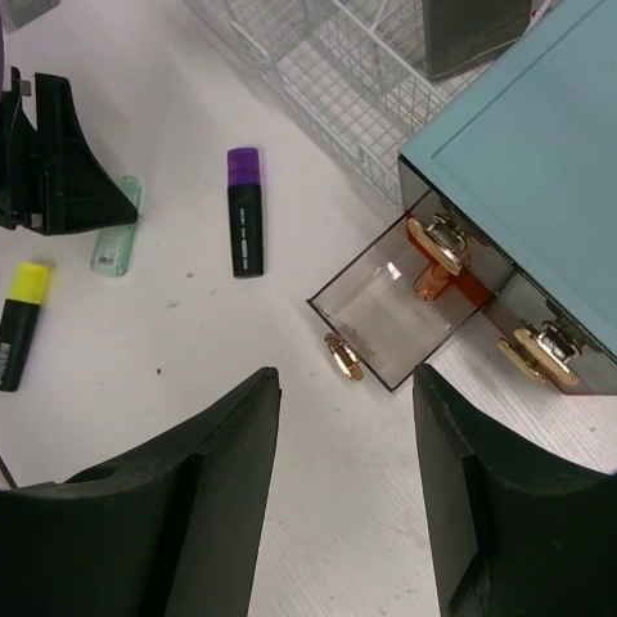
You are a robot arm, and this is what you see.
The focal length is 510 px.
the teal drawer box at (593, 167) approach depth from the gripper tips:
12.4 cm
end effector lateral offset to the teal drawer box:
11.4 cm right
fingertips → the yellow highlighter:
37.5 cm
